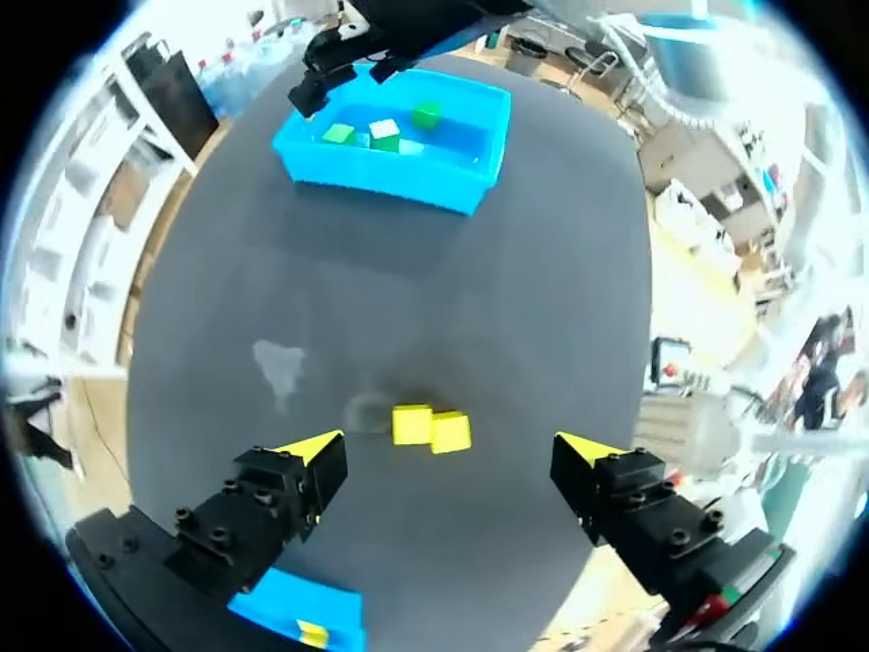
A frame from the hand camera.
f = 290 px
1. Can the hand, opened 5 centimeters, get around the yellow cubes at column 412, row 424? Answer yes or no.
yes
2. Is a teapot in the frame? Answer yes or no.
no
